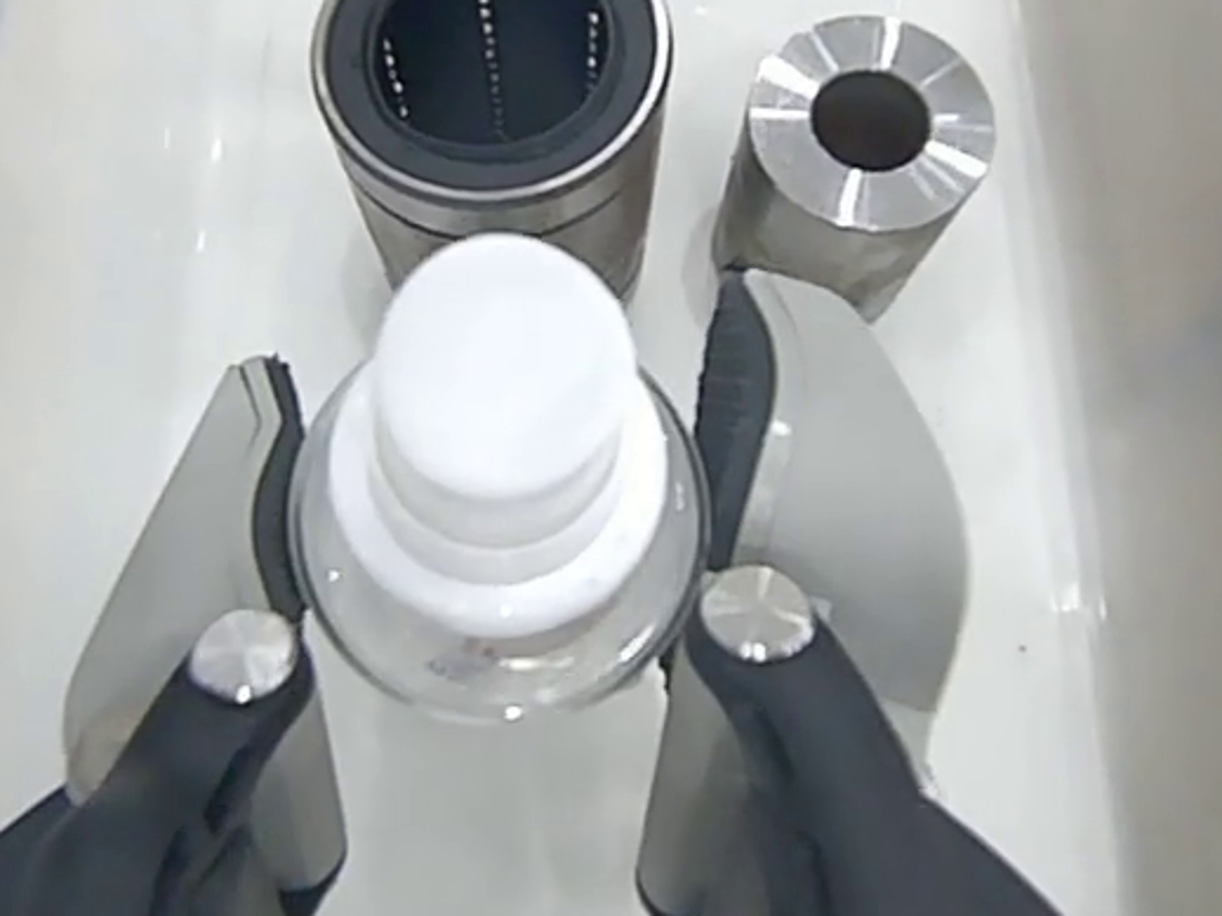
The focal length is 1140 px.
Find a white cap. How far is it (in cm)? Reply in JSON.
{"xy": [500, 467], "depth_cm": 8.4}
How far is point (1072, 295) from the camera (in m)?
0.215
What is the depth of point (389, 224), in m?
0.169
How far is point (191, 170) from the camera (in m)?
0.235
